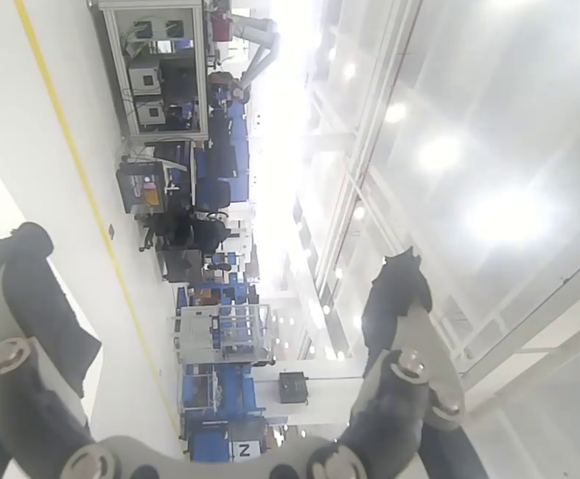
Input: Could you figure out which of the spot at (121, 381) and the spot at (561, 128) is farther away? Reply in plain English.
Output: As for the spot at (121, 381) and the spot at (561, 128), the farther away is the spot at (561, 128).
Input: Compared with the spot at (351, 108), is the spot at (180, 69) closer to the camera? (Y/N)
Output: Y
Input: The spot at (323, 181) is it farther from camera than the spot at (115, 283)? (Y/N)
Output: Y
Input: please estimate depth for the spot at (96, 191)
Report lengths in centimeters. Reply in plain English.
Output: The spot at (96, 191) is at a depth of 242 centimetres.
